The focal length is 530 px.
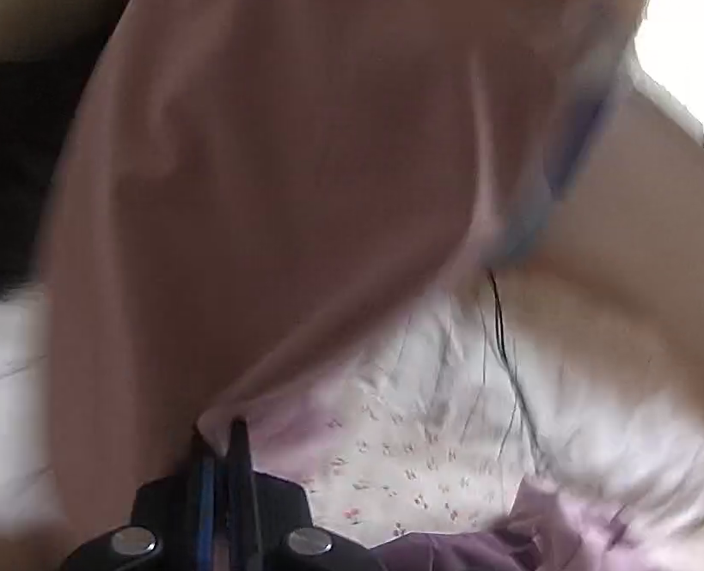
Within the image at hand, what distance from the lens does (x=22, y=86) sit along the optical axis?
34.9cm

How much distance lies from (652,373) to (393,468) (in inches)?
22.31

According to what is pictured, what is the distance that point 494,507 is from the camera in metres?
0.451

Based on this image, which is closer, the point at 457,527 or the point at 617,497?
the point at 457,527

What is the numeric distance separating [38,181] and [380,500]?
1.192 feet

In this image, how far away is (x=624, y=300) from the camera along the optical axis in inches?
35.39

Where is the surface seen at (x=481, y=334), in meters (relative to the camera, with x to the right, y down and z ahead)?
(0.158, 0.056, 0.627)

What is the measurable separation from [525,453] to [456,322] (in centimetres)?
17.6

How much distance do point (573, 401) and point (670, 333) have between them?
423 mm

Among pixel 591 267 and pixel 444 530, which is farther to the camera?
pixel 591 267

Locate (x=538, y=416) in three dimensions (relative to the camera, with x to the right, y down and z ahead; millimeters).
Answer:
(222, 144, 578)

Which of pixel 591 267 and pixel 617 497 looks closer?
pixel 617 497

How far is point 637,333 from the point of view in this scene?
830 mm

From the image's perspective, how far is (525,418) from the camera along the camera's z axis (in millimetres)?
562

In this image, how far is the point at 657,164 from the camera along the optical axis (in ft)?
2.710

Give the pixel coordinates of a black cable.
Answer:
(499, 318)

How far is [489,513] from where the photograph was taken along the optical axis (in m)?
0.443

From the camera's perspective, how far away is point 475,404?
54.5cm
